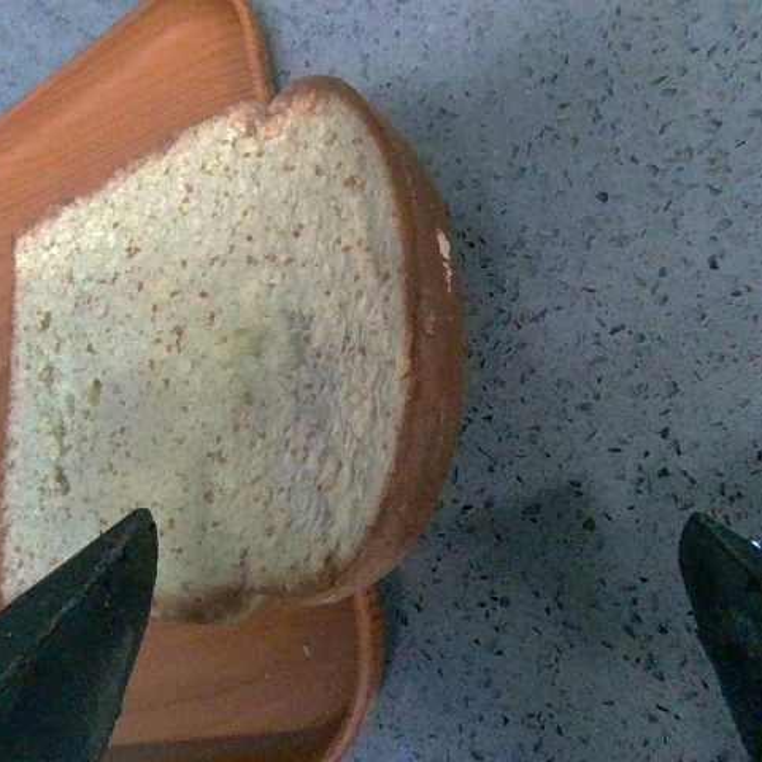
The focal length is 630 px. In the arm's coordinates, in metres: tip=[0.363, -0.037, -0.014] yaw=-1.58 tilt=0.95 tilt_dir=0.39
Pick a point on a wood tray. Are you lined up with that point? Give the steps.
Wood tray: at (277, 686)
Where the gripper would land if lowered straight down: (442, 536)
Gap right in the picture ≈ -0.054 m
Gap up in the picture ≈ -0.030 m
Picture right, in the arm's axes = (cos(yaw), sin(yaw)) = (cos(-1.58), sin(-1.58)) = (-0.009, -1.000)
Picture up, in the arm's axes = (-sin(yaw), cos(yaw)) = (1.000, -0.009)
Move = gap right × picture right + gap up × picture up = -0.054 × (-0.009, -1.000) + (-0.030) × (1.000, -0.009) = (-0.030, 0.054) m
Target = tip + move = (0.363, -0.037) + (-0.030, 0.054) = (0.333, 0.017) m
Distance to move = √((-0.030)² + 0.054²) = 0.062 m
Lined up (within 0.02 m)? 0.062 ≥ 0.02, so no
